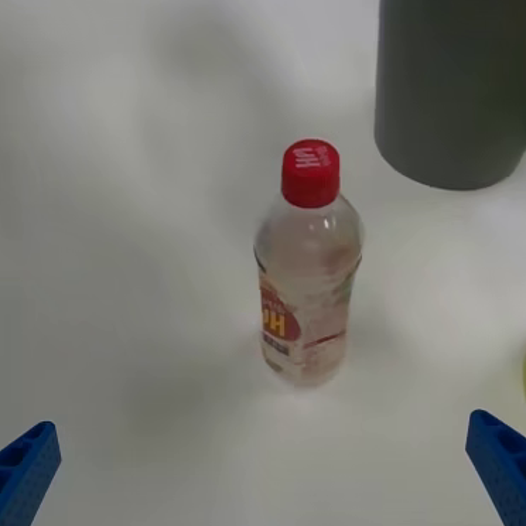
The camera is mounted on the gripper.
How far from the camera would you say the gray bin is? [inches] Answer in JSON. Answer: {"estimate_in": 16}
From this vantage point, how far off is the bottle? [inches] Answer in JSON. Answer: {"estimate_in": 13}
